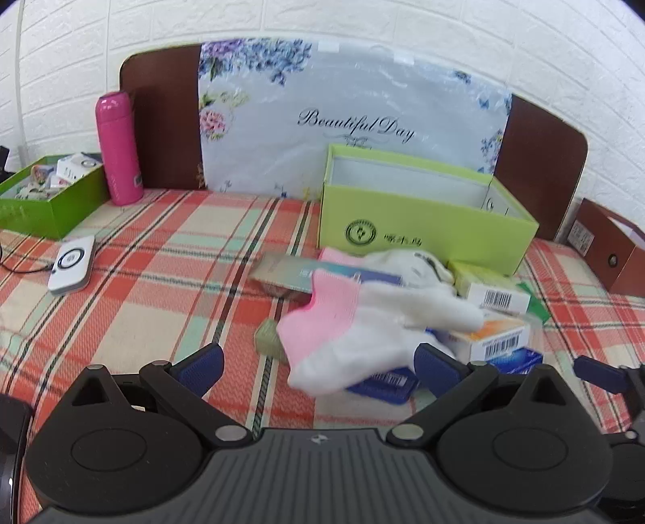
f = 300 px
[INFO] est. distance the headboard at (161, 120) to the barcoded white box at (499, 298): 53 cm
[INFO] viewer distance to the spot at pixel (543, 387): 7 cm
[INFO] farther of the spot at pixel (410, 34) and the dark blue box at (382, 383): the spot at pixel (410, 34)
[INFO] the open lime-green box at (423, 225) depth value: 32 cm
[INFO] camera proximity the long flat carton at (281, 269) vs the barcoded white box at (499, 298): the barcoded white box
